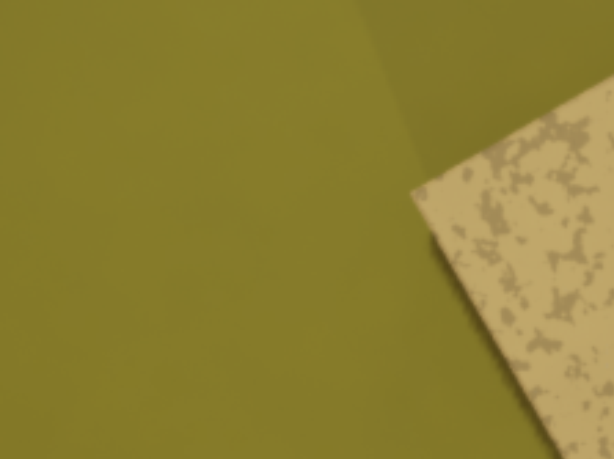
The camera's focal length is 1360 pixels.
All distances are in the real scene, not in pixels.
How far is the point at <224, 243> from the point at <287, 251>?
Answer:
It comes to 0.6 inches.
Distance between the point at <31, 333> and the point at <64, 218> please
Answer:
About 1.1 inches.
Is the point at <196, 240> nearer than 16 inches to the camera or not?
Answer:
yes
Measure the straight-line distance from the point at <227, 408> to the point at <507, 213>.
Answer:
Just about 3.6 inches.
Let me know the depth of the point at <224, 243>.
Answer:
Estimated at 11.9 inches.
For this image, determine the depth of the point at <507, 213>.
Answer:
The point at <507, 213> sits about 9.7 inches away.
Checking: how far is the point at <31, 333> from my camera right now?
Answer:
Roughly 12.3 inches.
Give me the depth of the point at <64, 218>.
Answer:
Roughly 12.2 inches from the viewpoint.
